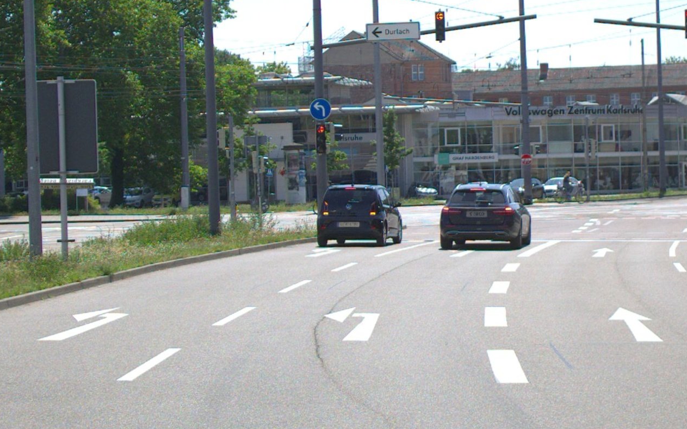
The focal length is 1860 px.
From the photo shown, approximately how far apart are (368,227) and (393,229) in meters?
0.66

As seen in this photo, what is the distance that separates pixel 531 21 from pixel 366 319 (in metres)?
30.9

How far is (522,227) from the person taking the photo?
4155cm

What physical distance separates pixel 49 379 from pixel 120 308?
890cm

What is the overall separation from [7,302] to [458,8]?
2993cm

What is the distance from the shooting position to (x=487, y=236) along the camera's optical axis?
1654 inches

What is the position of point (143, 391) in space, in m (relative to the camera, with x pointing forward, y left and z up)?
(13.98, 1.50, -1.32)

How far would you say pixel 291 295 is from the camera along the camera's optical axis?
85.0 feet

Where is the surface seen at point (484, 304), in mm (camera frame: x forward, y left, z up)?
(24022, -1815, -1161)

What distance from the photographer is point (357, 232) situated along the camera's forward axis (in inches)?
1726

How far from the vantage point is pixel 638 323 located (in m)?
20.9

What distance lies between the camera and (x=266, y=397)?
13693 mm

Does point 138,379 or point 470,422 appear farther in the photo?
point 138,379

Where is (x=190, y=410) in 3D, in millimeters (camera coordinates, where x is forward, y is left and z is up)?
(12951, 1063, -1357)

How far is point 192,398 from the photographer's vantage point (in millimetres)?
13616

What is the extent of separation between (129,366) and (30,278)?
39.1 ft

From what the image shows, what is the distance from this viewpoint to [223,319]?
844 inches

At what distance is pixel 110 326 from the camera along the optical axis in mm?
20609

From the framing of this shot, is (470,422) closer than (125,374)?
Yes

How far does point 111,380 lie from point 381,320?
6787mm
